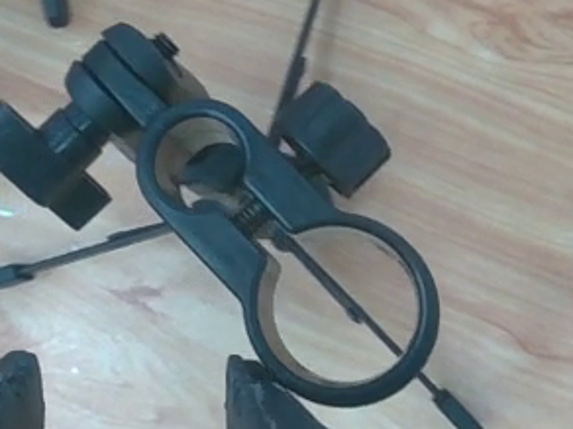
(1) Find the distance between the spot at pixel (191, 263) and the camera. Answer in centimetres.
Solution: Around 36.0 cm
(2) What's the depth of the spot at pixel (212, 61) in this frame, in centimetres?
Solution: Around 36.8 cm
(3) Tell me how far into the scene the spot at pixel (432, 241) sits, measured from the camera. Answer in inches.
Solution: Around 13.8 in
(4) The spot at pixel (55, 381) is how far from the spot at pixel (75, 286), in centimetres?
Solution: Around 4.3 cm
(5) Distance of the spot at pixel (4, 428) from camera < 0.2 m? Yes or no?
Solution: Yes
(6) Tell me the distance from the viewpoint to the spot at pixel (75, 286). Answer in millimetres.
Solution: Around 365 mm
